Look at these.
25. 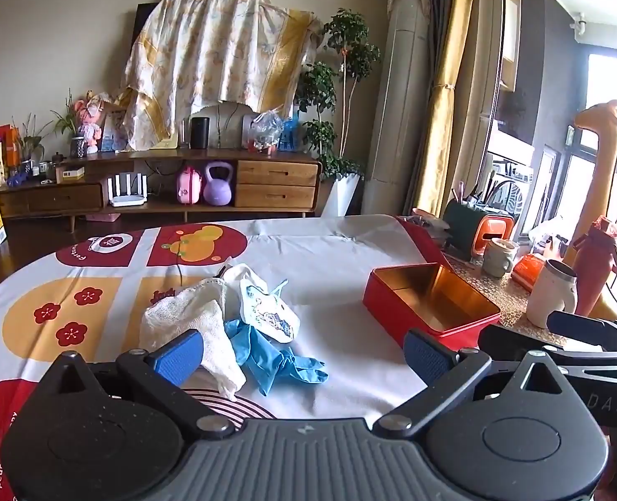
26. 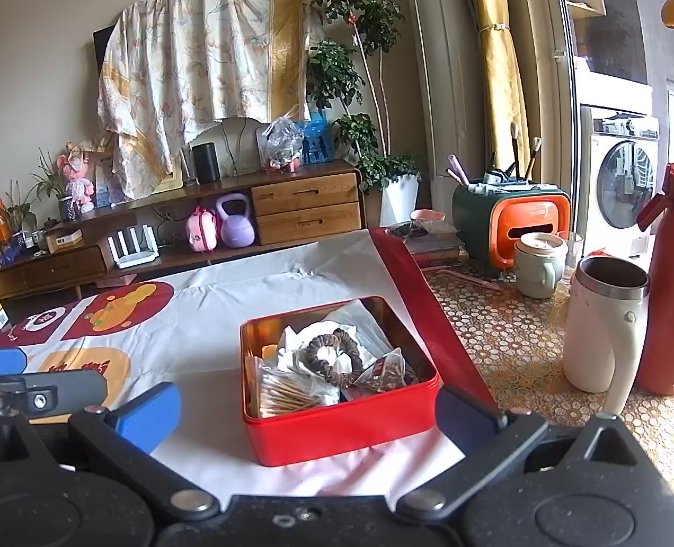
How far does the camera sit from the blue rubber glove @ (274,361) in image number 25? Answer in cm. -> ~32.2cm
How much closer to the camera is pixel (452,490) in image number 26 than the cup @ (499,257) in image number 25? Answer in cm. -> 59.8cm
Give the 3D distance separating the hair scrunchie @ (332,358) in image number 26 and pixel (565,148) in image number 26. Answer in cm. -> ~158.7cm
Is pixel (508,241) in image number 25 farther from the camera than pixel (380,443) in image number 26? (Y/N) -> Y
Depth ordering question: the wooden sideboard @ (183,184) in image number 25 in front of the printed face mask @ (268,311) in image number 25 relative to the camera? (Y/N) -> N
